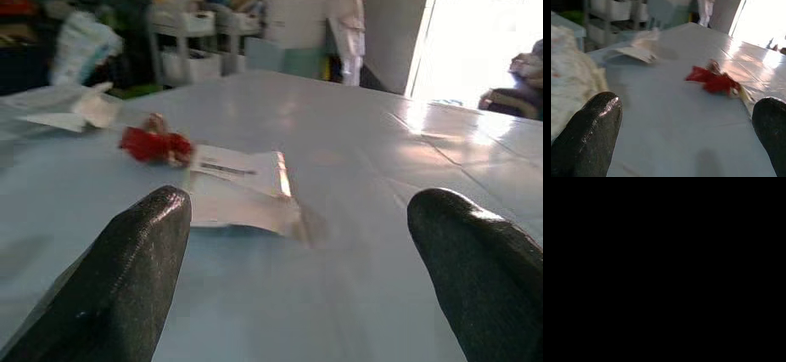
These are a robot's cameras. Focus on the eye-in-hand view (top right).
How far does the camera sit from the red wrapper located at [713, 79]? Reply in plain English.
34.6cm, roughly.
How distant is pixel [777, 109] from pixel [639, 79]? Reply in plain English.
About 26.5cm apart.
Taking depth into account, what's the distance between the red wrapper located at [713, 79] and pixel [685, 170]? Reply in plain English.
It comes to 18.0cm.
For this image, is the camera closer to pixel [583, 126] or not, when compared with pixel [711, 168]? Return a boolean.
true
Okay, how far behind pixel [756, 108] does pixel [703, 163] sit? Reply in plain English.
It's 11.8cm deeper.
At what distance from the camera does pixel [777, 109] appear? Reply in plain English.
8.5cm.
